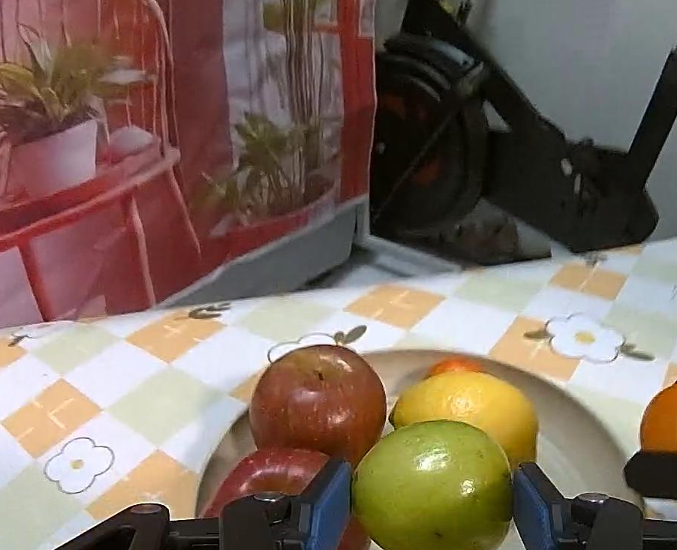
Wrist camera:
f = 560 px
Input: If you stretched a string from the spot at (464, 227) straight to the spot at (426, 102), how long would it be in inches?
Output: Around 15.4 inches
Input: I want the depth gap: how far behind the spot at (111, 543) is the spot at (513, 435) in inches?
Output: Around 5.1 inches
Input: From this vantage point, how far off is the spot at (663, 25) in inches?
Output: Around 40.8 inches
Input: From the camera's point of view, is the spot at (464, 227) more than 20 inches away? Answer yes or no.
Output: Yes
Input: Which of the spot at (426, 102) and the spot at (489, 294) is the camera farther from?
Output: The spot at (426, 102)
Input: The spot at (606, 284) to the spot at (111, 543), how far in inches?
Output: Around 16.1 inches
